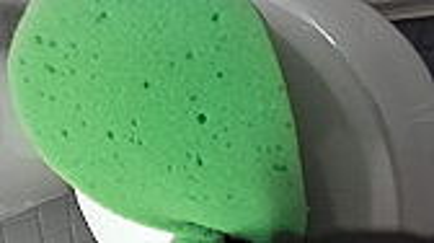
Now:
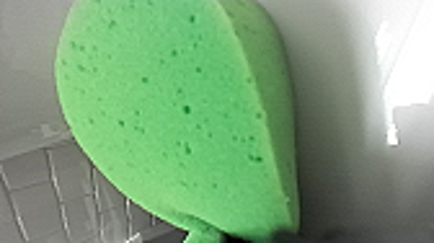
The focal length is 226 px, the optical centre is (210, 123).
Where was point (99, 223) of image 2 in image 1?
out of view
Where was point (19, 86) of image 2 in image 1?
out of view
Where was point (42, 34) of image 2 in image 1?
out of view
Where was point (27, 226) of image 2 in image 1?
out of view
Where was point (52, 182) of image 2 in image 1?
out of view
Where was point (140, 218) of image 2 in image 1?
out of view
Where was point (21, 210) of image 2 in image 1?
out of view
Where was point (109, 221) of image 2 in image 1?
out of view
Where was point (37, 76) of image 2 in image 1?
out of view
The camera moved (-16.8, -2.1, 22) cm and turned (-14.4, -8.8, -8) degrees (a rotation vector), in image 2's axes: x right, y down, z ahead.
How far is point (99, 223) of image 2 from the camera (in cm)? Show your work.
Match in image 1: out of view, so can't triangulate
Estimated depth: about 63.2 cm
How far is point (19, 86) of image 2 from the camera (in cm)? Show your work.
Match in image 1: out of view, so can't triangulate
Estimated depth: about 24.7 cm
